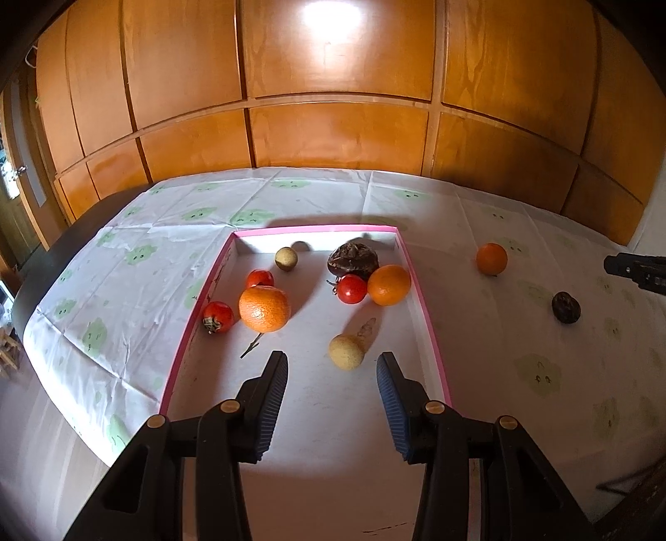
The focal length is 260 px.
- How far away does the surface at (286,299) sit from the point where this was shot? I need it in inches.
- The depth is 7.8 inches.
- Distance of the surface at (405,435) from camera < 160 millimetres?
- Yes.
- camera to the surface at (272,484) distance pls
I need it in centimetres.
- About 12.6 centimetres.
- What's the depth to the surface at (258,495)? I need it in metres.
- Somewhere near 0.119 metres.
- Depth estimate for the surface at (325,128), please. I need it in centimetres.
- The camera is 43.8 centimetres from the surface at (325,128).
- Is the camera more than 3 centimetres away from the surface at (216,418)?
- Yes.
